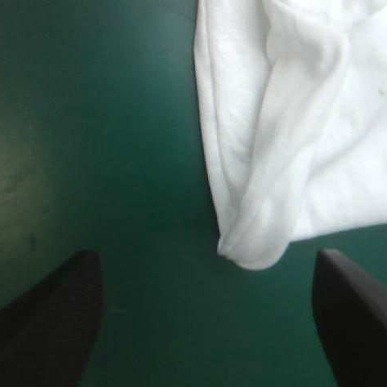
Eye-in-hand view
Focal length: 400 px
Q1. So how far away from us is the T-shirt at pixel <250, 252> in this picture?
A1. 16.8 centimeters

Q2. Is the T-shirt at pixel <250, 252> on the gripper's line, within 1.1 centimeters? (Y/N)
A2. N

